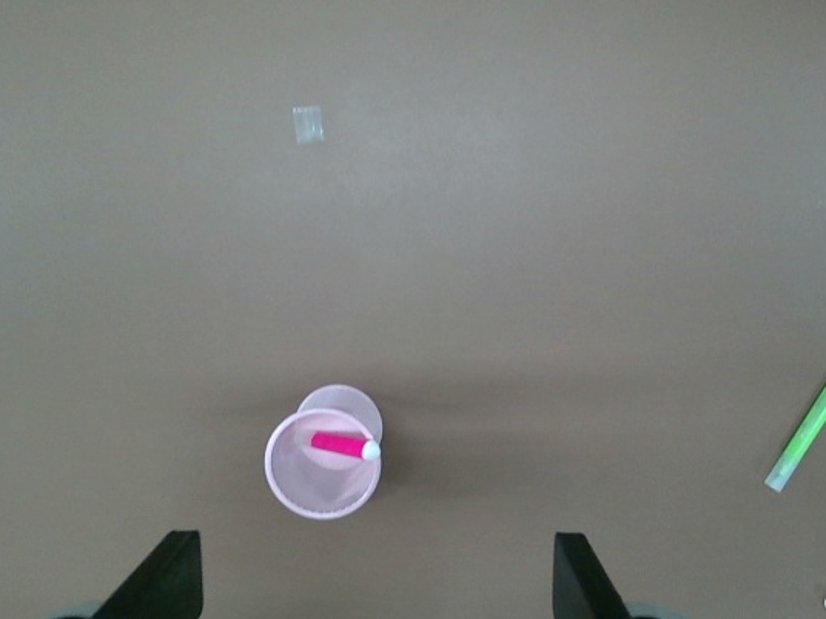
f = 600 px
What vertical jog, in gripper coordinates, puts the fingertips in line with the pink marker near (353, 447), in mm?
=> down by 62 mm
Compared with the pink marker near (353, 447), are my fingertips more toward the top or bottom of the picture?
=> bottom
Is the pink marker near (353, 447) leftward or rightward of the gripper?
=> left
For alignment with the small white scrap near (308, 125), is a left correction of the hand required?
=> yes
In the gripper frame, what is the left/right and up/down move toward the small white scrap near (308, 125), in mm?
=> left by 86 mm and up by 198 mm
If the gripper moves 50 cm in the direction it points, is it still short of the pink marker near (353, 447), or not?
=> no
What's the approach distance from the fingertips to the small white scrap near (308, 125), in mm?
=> roughly 380 mm
